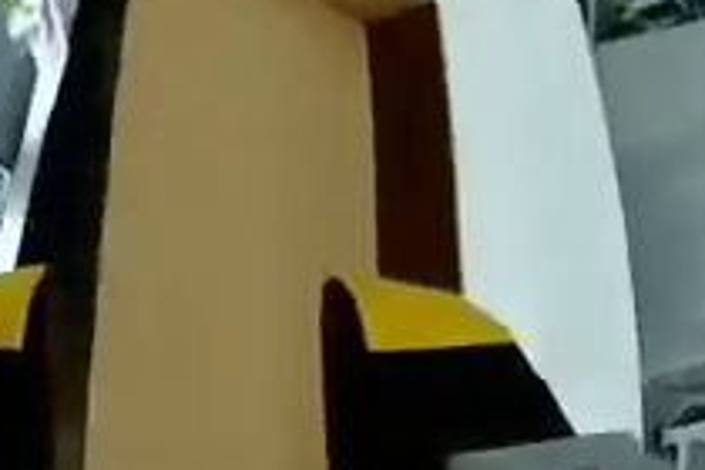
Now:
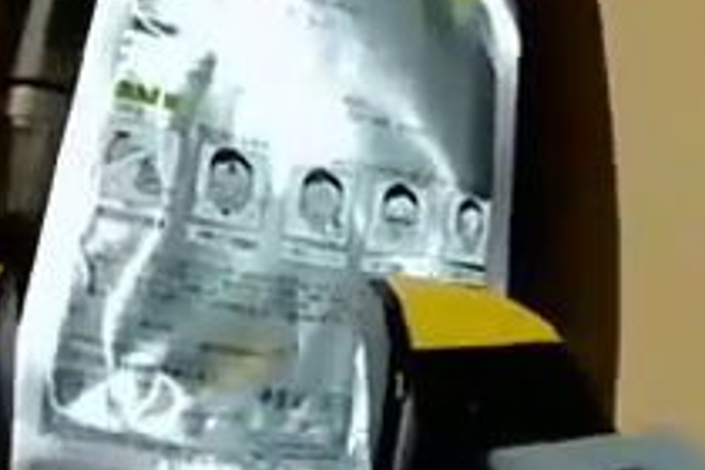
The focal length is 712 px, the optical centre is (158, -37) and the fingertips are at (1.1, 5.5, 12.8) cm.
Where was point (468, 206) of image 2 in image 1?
out of view
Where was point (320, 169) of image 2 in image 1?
out of view
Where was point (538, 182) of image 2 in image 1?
[72, 169]
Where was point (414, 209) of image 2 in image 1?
out of view
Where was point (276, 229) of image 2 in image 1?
out of view
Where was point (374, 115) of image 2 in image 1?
out of view
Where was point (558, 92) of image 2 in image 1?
[99, 105]
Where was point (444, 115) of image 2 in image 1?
out of view
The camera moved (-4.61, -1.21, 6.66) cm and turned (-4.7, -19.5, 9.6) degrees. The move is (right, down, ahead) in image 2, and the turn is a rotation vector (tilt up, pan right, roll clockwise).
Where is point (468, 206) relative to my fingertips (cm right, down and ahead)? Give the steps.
In image 1: out of view, so can't triangulate
Depth by eye ≈ 16.0 cm
Right of the camera ≈ 7.8 cm
Down from the camera ≈ 6.1 cm
From the fingertips = (right, down, depth) − fingertips = (7.8, 6.1, 16.0) − (1.1, 5.5, 12.8) = (6.7, 0.6, 3.2) cm
Between the fingers? no
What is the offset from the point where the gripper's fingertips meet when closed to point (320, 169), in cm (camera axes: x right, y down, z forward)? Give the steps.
In image 1: out of view, so can't triangulate
Depth by eye ≈ 15.6 cm
Right of the camera ≈ 3.7 cm
Down from the camera ≈ 4.8 cm
From the fingertips = (right, down, depth) − fingertips = (3.7, 4.8, 15.6) − (1.1, 5.5, 12.8) = (2.6, -0.7, 2.8) cm
Between the fingers? no
